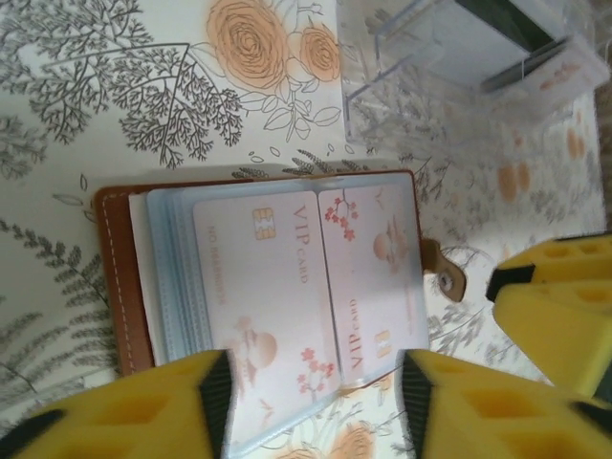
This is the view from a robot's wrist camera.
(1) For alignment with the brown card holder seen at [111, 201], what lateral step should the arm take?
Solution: Left by 2.5 in
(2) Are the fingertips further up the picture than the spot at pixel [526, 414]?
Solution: Yes
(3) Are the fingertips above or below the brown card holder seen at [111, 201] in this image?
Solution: Below
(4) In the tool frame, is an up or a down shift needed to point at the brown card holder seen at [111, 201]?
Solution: Up
